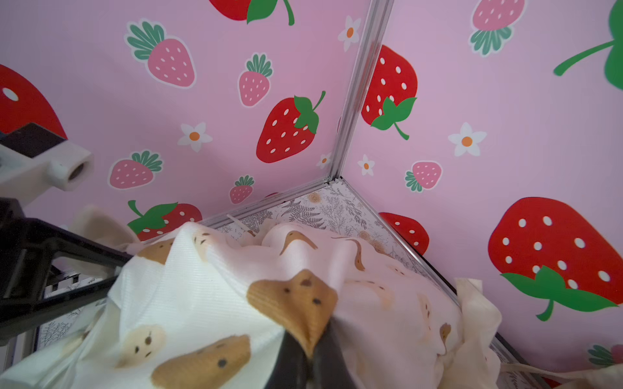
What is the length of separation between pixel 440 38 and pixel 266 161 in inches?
17.24

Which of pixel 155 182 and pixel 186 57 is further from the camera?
pixel 155 182

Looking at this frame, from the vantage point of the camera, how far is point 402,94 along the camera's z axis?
19.57 inches

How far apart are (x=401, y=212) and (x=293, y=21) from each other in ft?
1.592

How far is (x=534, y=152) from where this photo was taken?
0.353 metres

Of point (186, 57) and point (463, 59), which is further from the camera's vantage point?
point (463, 59)

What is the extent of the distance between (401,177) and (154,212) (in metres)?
0.592

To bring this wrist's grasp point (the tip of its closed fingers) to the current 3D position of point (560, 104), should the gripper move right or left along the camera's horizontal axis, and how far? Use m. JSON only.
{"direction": "right", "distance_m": 0.369}

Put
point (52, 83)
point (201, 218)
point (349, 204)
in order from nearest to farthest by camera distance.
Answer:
point (52, 83), point (201, 218), point (349, 204)

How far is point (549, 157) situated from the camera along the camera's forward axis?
34.2cm

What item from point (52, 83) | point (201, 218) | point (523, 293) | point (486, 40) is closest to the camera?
point (52, 83)

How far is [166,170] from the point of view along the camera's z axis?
0.438 m

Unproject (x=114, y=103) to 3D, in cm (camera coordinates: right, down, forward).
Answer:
(-29.1, -12.6, 32.7)

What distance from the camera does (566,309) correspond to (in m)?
0.374

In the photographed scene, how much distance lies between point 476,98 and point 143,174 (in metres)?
0.632

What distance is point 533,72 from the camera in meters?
0.328

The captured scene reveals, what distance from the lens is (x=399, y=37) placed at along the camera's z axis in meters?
0.465

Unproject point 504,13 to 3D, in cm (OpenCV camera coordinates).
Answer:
(30.2, -25.8, 33.5)

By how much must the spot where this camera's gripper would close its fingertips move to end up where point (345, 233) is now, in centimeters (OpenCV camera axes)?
(9.9, 5.0, 48.7)

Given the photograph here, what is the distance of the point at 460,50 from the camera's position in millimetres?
389

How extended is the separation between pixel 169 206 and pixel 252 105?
28.5 centimetres

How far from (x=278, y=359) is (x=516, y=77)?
1.608 feet

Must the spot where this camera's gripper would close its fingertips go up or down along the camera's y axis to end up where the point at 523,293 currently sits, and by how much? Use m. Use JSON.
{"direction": "down", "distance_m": 0.131}

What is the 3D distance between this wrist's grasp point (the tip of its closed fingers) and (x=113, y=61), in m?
0.401

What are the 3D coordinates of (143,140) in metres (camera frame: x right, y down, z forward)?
(-0.288, -0.086, 0.381)

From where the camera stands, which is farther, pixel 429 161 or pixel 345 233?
pixel 345 233

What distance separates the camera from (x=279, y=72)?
1.450ft
